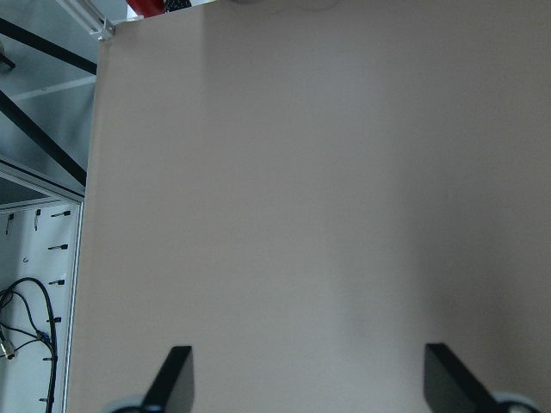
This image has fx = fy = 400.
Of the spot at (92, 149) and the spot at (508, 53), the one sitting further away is the spot at (92, 149).
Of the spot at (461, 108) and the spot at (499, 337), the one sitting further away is the spot at (461, 108).
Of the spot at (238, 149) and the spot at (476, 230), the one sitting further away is the spot at (238, 149).
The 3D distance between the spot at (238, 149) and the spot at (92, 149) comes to 0.23 m.
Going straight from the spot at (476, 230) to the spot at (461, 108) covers 0.15 m.
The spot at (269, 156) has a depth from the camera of 0.53 m.
